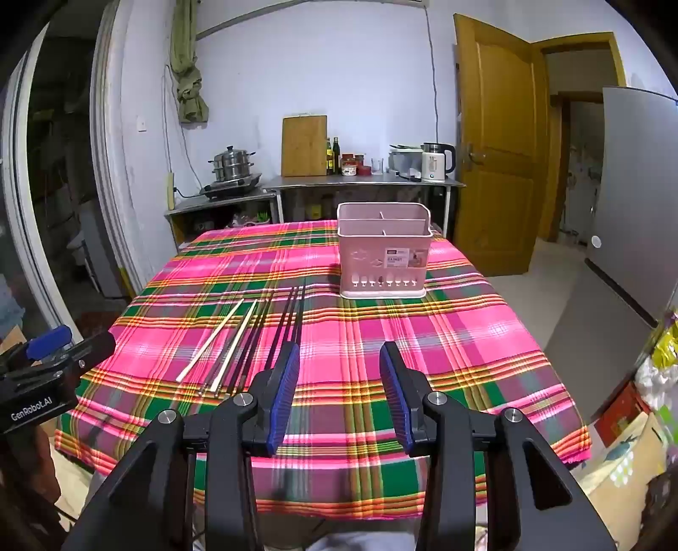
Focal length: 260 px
the spot at pixel <475, 252> to the spot at pixel <297, 111> straight line (centimeters): 164
sensor-to-spot at pixel <475, 252> distance (centimeters): 172
the spot at pixel <124, 299> depth value (centimeters): 155
depth to the spot at pixel <315, 373> (centimeters): 31
viewer distance to the spot at pixel <284, 474> (centimeters): 19
